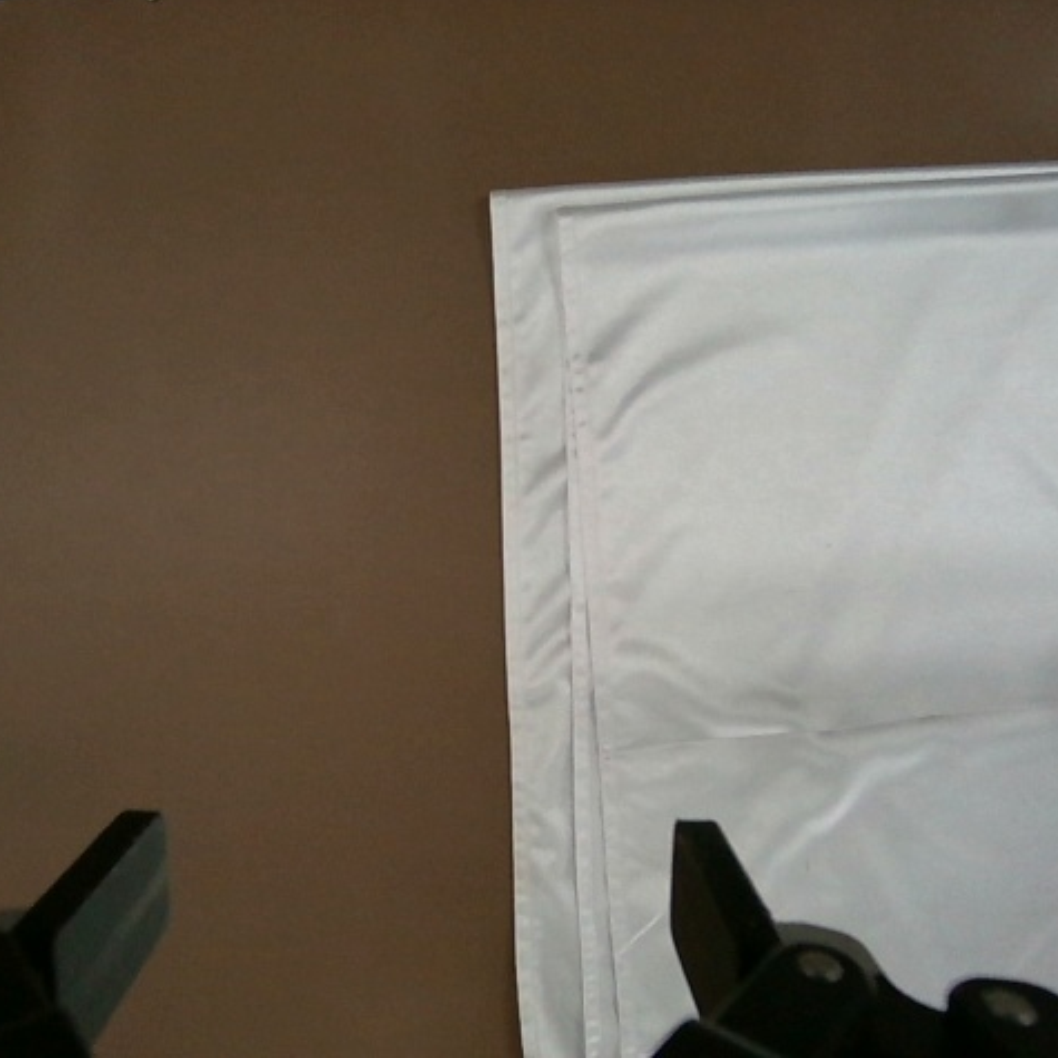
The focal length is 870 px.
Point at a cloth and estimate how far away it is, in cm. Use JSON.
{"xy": [840, 428], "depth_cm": 56.7}
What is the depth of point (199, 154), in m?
0.572
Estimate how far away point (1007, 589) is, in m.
0.567
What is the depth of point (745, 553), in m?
0.569
